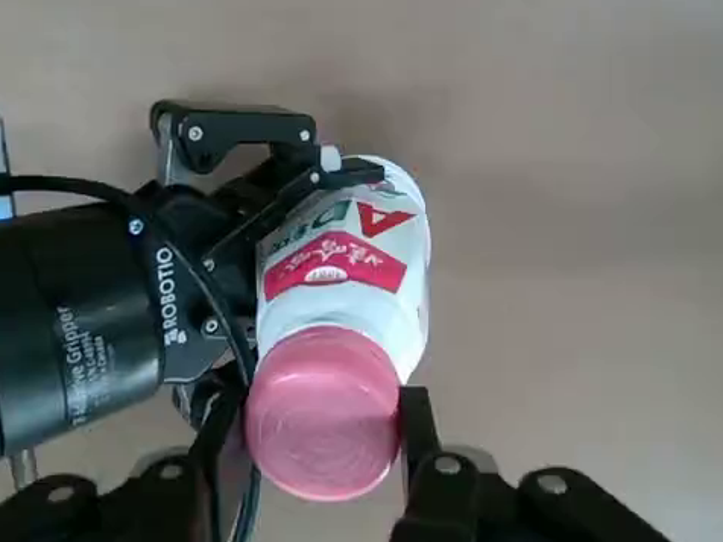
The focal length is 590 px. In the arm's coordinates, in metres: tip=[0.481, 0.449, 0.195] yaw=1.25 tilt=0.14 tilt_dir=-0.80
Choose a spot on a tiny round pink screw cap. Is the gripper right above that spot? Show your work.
Tiny round pink screw cap: at (319, 410)
Spot straight below the gripper: (328, 410)
Error right in the picture ≈ 0.000 m
Error up in the picture ≈ 0.007 m
Picture right, in the arm's axes = (cos(yaw), sin(yaw)) = (cos(1.25), sin(1.25)) = (0.315, 0.949)
Picture up, in the arm's axes = (-sin(yaw), cos(yaw)) = (-0.949, 0.315)
Move = error right × picture right + error up × picture up = 0.000 × (0.315, 0.949) + 0.007 × (-0.949, 0.315) = (-0.007, 0.002) m
Goal = tip + move = (0.481, 0.449) + (-0.007, 0.002) = (0.474, 0.451) m
Distance to move = √((-0.007)² + 0.002²) = 0.007 m
Lined up (within 0.02 m)? 0.007 < 0.02, so yes
